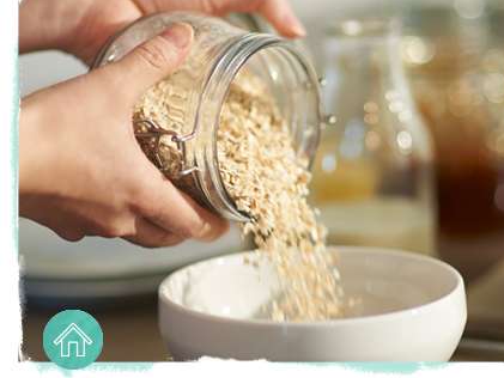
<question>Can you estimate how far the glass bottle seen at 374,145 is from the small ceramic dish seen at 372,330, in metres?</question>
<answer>About 0.281 metres apart.</answer>
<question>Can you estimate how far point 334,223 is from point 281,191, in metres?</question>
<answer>About 0.177 metres apart.</answer>
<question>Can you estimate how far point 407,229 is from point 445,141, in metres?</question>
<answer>About 0.147 metres apart.</answer>
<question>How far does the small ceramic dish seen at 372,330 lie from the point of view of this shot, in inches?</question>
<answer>Approximately 18.9 inches.</answer>
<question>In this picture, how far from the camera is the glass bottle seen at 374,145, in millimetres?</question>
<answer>Looks like 744 millimetres.</answer>
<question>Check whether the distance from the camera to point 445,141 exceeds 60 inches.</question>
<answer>no</answer>
